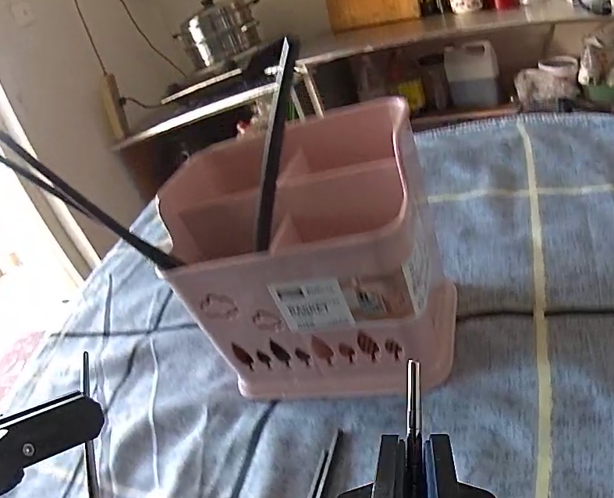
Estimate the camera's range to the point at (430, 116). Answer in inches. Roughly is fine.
59 in.

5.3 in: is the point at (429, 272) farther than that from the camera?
Yes.

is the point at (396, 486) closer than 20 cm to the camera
Yes.

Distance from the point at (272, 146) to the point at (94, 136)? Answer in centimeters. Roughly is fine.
152 cm.

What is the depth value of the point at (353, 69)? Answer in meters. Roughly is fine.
1.50 m.

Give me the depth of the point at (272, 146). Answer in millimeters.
193 mm.

